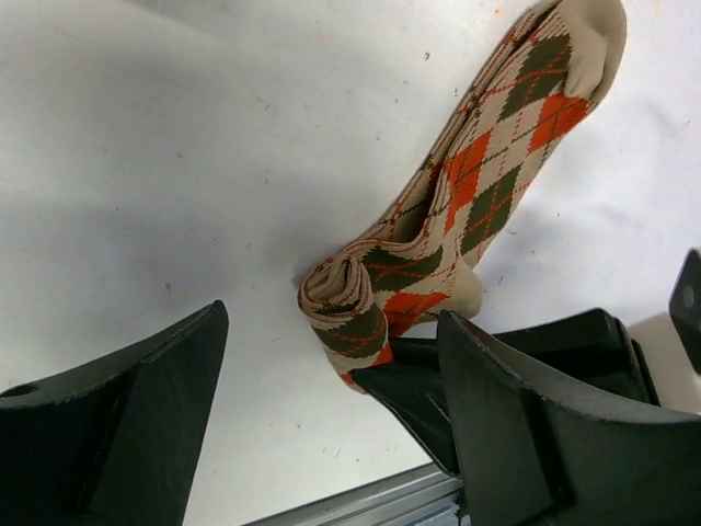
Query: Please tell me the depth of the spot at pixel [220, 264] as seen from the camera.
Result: The distance from the camera to the spot at pixel [220, 264] comes out to 174 millimeters.
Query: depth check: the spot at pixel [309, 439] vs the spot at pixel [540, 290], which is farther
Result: Comparing the spot at pixel [540, 290] and the spot at pixel [309, 439], the more distant object is the spot at pixel [540, 290].
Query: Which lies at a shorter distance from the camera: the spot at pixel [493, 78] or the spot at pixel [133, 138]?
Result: The spot at pixel [493, 78] and the spot at pixel [133, 138] differ in depth, and the closer of them is the spot at pixel [133, 138].
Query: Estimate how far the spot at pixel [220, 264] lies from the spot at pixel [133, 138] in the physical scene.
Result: The spot at pixel [133, 138] and the spot at pixel [220, 264] sit about 58 millimeters from each other.
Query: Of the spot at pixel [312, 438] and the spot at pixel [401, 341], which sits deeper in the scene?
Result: Out of the spot at pixel [312, 438] and the spot at pixel [401, 341], the one further from the camera is the spot at pixel [312, 438].
